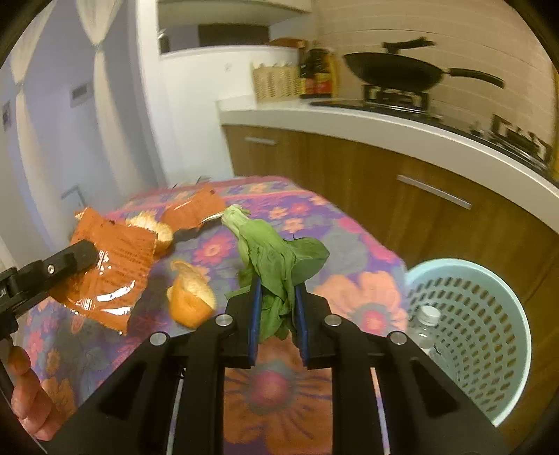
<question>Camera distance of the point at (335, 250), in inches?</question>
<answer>8.8 in</answer>
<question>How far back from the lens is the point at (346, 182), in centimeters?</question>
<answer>44.9 cm</answer>
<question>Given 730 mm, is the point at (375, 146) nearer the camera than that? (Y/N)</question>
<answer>Y</answer>
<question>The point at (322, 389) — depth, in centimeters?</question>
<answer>11.7 cm</answer>
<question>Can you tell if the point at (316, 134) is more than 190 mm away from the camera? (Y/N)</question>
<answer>Y</answer>
